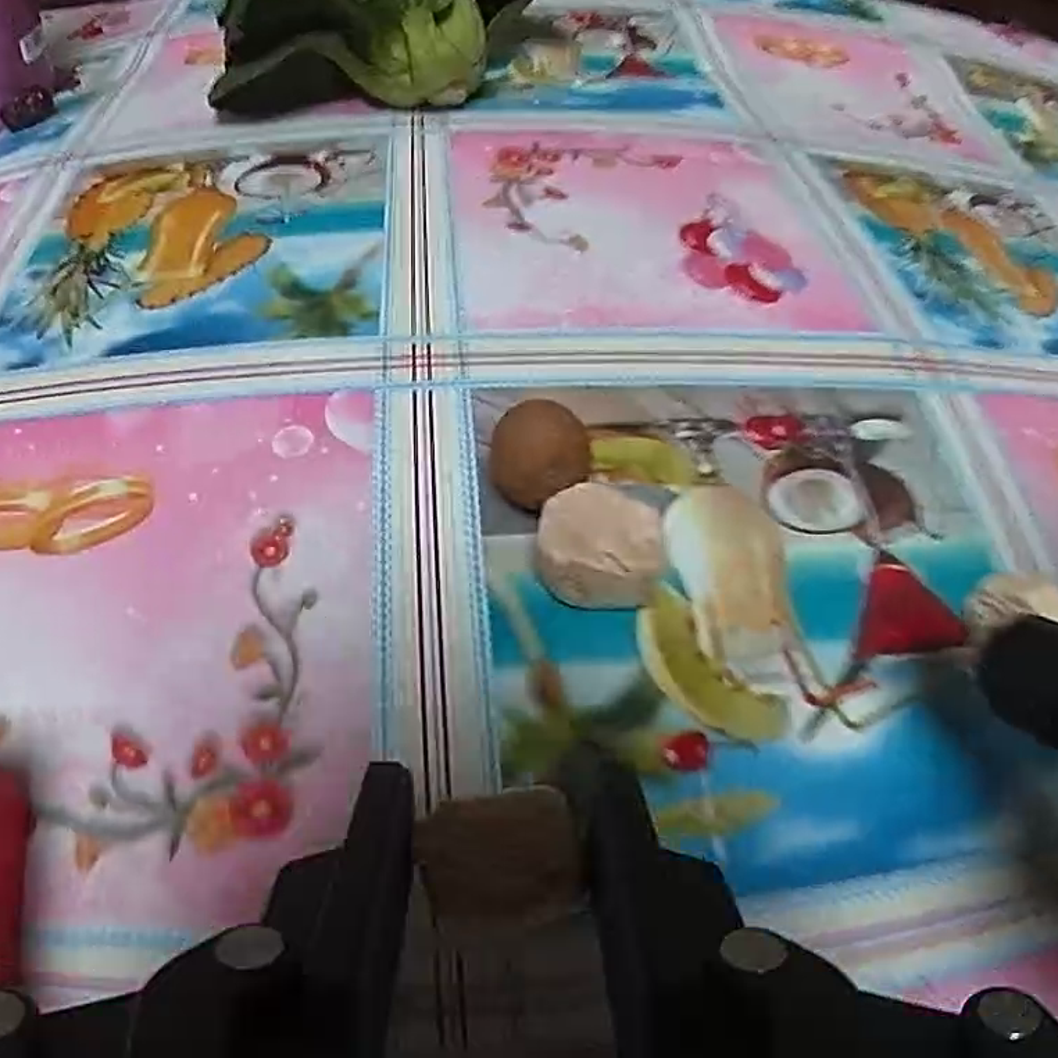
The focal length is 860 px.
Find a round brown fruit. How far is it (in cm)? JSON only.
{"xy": [539, 449], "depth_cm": 17.0}
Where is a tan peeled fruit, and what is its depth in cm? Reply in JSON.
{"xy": [596, 544], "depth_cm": 16.2}
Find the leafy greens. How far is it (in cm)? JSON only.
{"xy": [383, 28], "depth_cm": 26.6}
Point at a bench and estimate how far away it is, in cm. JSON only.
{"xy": [168, 551], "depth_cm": 17.4}
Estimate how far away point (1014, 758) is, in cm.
15.2
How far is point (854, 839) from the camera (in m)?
0.142
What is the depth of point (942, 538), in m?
0.184
